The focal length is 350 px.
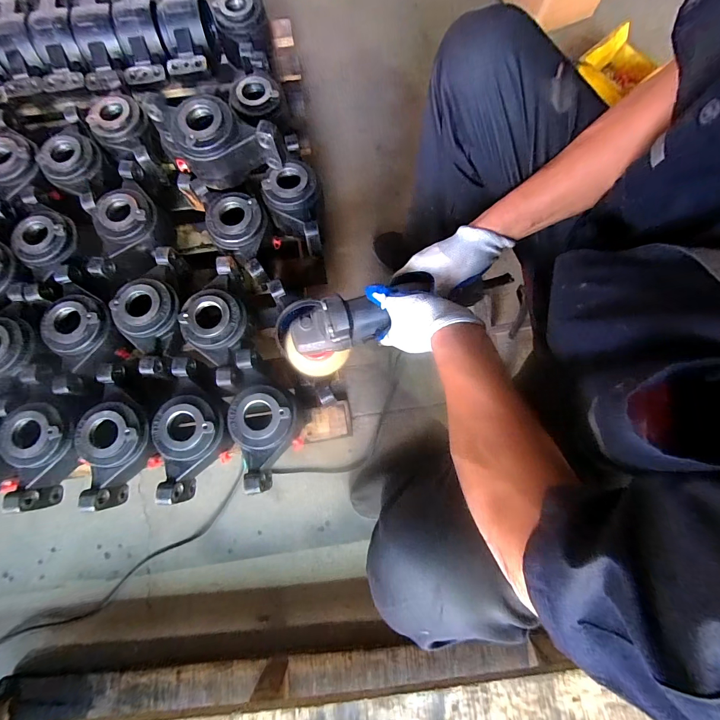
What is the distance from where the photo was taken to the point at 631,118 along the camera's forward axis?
1.099 ft

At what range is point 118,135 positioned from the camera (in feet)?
2.232

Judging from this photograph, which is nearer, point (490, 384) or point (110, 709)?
point (490, 384)

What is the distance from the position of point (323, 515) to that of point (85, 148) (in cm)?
84.3

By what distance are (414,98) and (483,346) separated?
942 millimetres

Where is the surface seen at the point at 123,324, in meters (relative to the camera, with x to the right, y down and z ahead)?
(-0.391, -0.059, 0.583)

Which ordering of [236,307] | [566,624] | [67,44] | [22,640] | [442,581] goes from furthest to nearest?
[67,44] → [22,640] → [236,307] → [442,581] → [566,624]

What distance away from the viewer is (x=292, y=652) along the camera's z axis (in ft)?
2.122

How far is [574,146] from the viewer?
373mm

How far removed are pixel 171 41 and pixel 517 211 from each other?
84.7cm

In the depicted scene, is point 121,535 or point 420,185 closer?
point 420,185

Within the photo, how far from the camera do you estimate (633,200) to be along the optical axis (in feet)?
0.949

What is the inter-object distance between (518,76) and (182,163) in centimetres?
54.3

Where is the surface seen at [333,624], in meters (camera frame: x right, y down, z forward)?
(-0.050, 0.497, 0.661)

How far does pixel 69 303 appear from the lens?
58.9 cm

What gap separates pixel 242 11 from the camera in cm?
73.8

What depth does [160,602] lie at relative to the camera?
677 millimetres

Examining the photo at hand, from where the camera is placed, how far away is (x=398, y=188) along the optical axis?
2.895ft

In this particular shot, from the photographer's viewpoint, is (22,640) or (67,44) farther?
(67,44)

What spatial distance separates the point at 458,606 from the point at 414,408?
1.675ft

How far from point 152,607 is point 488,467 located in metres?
0.752

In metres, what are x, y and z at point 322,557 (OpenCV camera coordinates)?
(-0.074, 0.388, 0.692)

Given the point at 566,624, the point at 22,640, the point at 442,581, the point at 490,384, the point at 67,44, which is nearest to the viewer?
the point at 566,624
